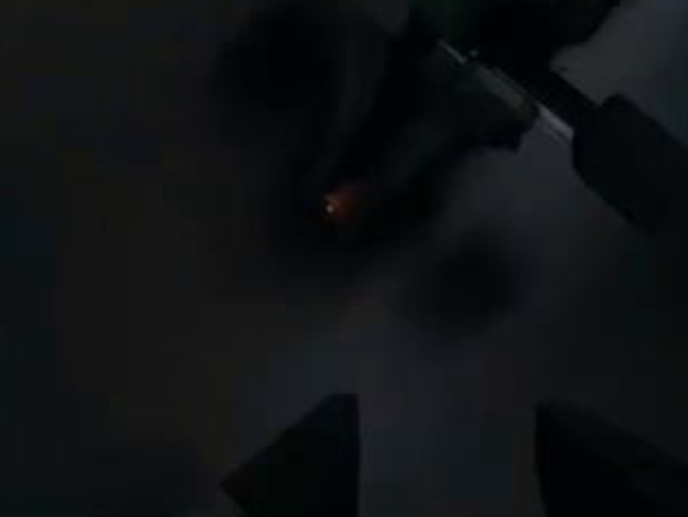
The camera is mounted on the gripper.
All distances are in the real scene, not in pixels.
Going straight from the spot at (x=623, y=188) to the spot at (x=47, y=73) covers 21.9 cm.
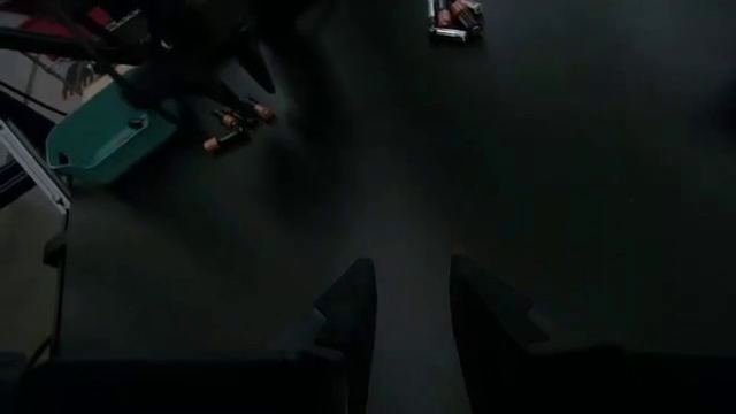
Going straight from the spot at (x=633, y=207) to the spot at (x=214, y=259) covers 35.3 cm.
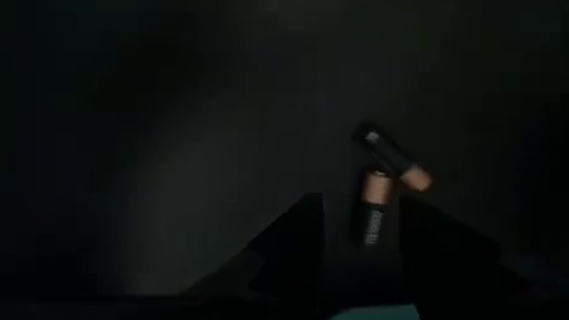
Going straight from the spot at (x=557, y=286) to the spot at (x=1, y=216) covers 23.3 cm.
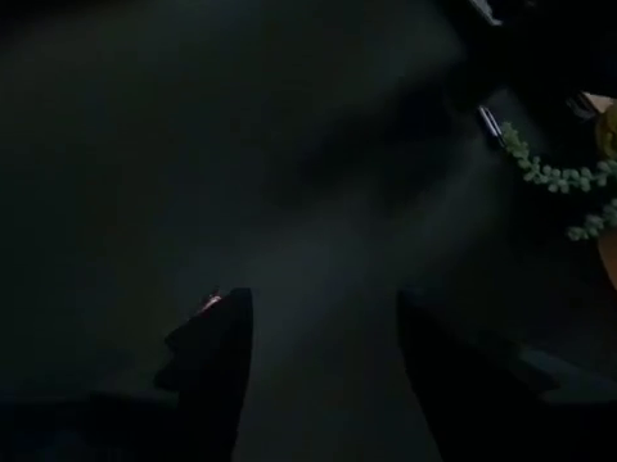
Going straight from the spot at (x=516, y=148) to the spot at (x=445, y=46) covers 12.9 cm.
